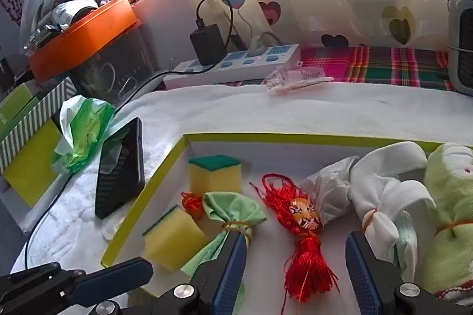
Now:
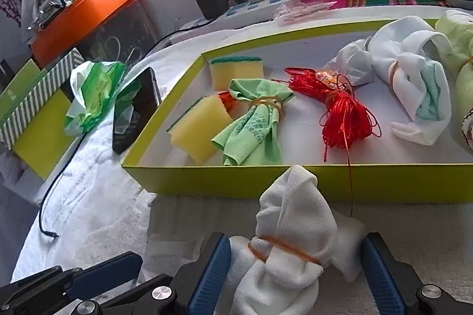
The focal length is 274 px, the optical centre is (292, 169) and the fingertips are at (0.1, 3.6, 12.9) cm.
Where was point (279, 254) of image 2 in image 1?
out of view
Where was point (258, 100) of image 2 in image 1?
[230, 224]
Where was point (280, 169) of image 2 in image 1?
out of view
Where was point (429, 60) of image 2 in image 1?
[404, 232]
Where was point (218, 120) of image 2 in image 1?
[190, 238]
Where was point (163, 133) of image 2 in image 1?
[139, 232]
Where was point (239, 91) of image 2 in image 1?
[213, 208]
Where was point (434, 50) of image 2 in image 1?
[415, 210]
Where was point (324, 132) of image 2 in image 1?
[286, 278]
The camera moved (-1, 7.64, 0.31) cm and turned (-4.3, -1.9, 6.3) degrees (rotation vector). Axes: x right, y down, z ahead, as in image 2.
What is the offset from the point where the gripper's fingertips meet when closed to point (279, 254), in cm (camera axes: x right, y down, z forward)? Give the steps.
In image 1: out of view, so can't triangulate
Depth by eye ≈ 10.5 cm
Right of the camera = (x − centre x) × depth ÷ focal length = (279 − 292) × 10.5 ÷ 274 = -0.5 cm
Down from the camera = (y − centre y) × depth ÷ focal length = (254 − 169) × 10.5 ÷ 274 = 3.3 cm
From the fingertips = (right, down, depth) − fingertips = (-0.5, 3.3, 10.5) − (0.1, 3.6, 12.9) = (-0.6, -0.3, -2.4) cm
If I closed now, would that point be between the fingertips? yes
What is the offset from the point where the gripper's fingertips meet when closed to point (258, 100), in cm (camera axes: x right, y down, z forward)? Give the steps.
In image 1: (230, 224)
Lens distortion: small
Without the rotation = (230, 224) rotated by (4.3, 1.9, -6.3) degrees = (245, 208)
Disparity in y = 208 − 100 = 108 px
Pixels from centre = 208 − 169 = 39 px
Depth = (focal length × move down − pixels from centre × move ahead) ÷ disparity = (274 × 7.64 − 39 × 0.31) ÷ 108 = (2093.36 − 12.09) ÷ 108 = 2081.27 ÷ 108 = 19.3 cm
Right of the camera ≈ -2.5 cm
Down from the camera ≈ -5.0 cm
From the fingertips = (right, down, depth) − fingertips = (-2.5, -5.0, 19.3) − (0.1, 3.6, 12.9) = (-2.6, -8.6, 6.4) cm
If I closed now, would that point be between the fingertips? no
